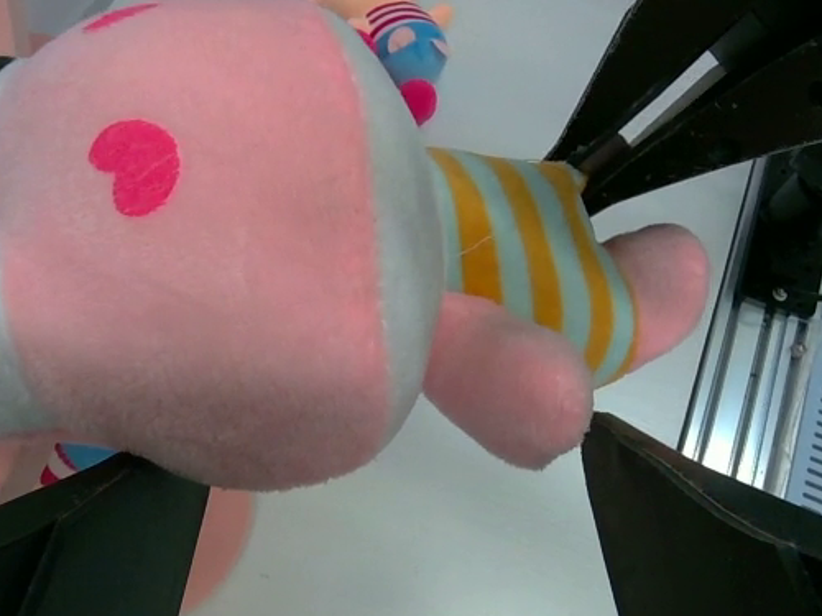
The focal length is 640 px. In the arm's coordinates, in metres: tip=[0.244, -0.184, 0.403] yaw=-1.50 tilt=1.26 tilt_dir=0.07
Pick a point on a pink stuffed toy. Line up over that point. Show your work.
Pink stuffed toy: pixel (216, 278)
Spot straight below the gripper: (395, 431)
Offset right in the image ≈ -0.026 m
Offset up in the image ≈ 0.007 m
Image right, in the arm's axes = (cos(yaw), sin(yaw)) = (cos(-1.50), sin(-1.50)) = (0.071, -0.997)
Image up, in the arm's axes = (-sin(yaw), cos(yaw)) = (0.997, 0.071)
Move = offset right × image right + offset up × image up = -0.026 × (0.071, -0.997) + 0.007 × (0.997, 0.071) = (0.005, 0.026) m
New position = tip + move = (0.244, -0.184) + (0.005, 0.026) = (0.249, -0.158) m
Distance to move = √(0.005² + 0.026²) = 0.026 m
Lined up before moving (within 0.02 m)? 0.026 ≥ 0.02, so no
